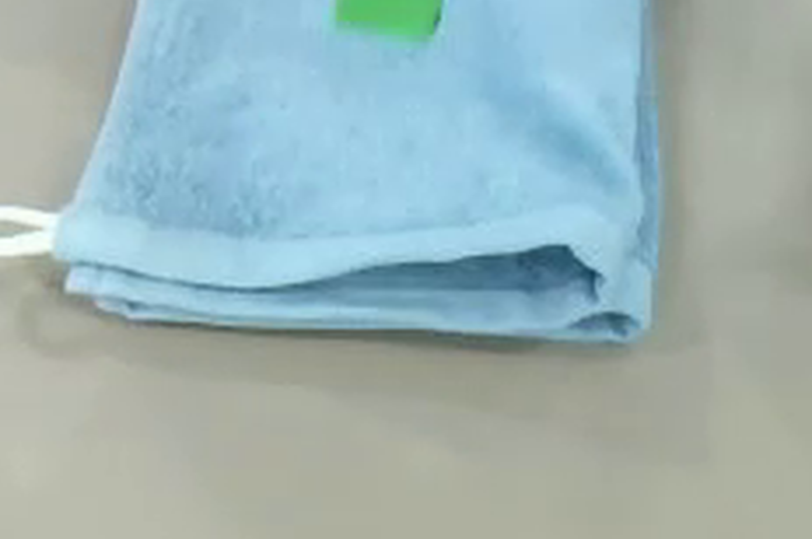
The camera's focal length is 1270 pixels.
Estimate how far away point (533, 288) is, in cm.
37.0
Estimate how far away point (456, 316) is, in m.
0.367
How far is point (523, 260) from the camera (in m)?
0.374
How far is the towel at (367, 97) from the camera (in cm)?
41.8
